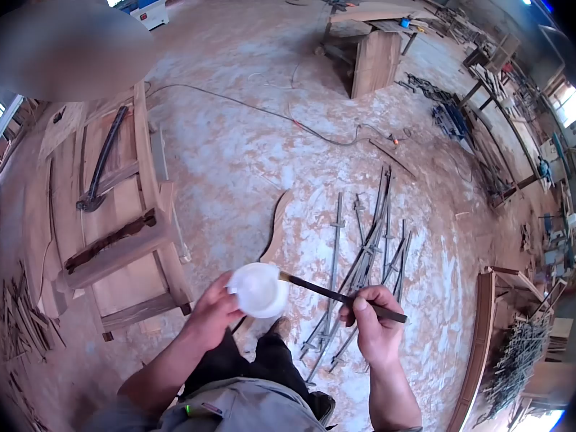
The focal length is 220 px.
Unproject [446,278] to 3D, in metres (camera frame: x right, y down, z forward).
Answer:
(1.246, 0.477, 1.355)

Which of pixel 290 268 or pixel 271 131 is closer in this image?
pixel 290 268

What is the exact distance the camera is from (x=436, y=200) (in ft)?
5.060

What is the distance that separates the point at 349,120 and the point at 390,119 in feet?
1.525

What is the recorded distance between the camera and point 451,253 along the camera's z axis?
138.0cm

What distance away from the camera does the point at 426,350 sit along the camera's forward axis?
1159 mm

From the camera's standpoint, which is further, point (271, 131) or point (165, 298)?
point (271, 131)

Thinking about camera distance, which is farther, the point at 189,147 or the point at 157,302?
the point at 189,147

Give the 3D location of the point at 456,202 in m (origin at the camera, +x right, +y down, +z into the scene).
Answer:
(1.477, -0.128, 1.530)

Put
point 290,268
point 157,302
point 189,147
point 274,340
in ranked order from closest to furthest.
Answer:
point 157,302
point 274,340
point 290,268
point 189,147

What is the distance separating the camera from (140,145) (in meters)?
0.595

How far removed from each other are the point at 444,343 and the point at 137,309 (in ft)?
6.212

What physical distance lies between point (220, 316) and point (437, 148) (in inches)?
89.58

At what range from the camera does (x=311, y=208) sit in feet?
4.694

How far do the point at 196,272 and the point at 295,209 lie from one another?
29.06 inches

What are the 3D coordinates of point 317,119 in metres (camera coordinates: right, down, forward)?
(0.237, -0.766, 1.638)

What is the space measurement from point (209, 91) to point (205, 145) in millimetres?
593

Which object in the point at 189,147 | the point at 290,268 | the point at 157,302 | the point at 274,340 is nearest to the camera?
the point at 157,302

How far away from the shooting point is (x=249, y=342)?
114.4 centimetres

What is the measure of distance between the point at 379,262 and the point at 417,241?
36.4cm

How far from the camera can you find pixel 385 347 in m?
0.219

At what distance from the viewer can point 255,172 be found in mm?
1467

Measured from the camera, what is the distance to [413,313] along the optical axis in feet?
4.151
